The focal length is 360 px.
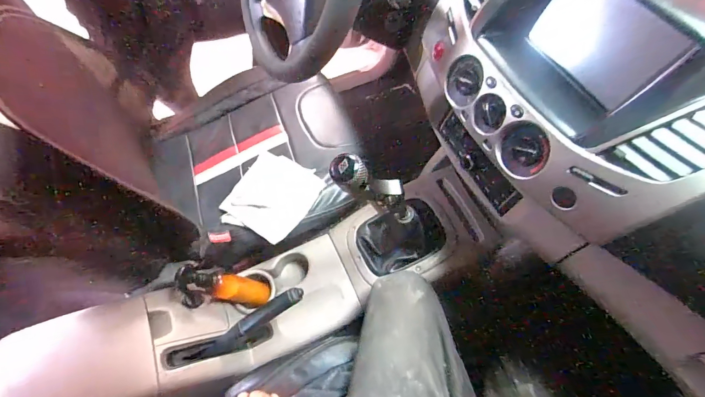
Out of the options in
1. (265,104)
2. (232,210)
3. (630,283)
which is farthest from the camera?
(265,104)

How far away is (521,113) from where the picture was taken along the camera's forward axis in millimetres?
419

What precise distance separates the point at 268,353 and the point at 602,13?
0.746m

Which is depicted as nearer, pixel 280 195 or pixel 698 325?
pixel 698 325

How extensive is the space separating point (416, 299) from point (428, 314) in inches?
1.13

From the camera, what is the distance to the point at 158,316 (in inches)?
24.66

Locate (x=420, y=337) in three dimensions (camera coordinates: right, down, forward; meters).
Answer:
(0.107, 0.217, 0.562)

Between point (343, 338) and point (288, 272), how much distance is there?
196 mm

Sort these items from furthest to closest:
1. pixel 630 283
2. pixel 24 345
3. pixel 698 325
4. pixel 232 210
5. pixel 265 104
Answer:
pixel 265 104 → pixel 232 210 → pixel 24 345 → pixel 630 283 → pixel 698 325

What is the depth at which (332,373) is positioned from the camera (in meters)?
0.615

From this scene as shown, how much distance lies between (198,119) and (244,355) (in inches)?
23.82

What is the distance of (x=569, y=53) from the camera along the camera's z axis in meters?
0.478

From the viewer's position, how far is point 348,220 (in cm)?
80.0

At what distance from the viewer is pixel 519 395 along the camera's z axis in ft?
1.957

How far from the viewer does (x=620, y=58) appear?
0.402m

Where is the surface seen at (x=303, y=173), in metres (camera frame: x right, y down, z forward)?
(-0.108, -0.055, 0.795)

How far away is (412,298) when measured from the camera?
587 mm

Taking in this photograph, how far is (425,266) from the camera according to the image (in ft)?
2.278

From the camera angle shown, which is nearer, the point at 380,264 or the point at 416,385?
the point at 416,385

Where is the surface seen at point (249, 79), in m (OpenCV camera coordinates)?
(-0.260, -0.300, 0.904)

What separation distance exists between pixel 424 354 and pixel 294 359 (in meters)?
0.240

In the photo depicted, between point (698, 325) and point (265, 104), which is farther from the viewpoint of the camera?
point (265, 104)

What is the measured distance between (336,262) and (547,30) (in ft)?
1.804
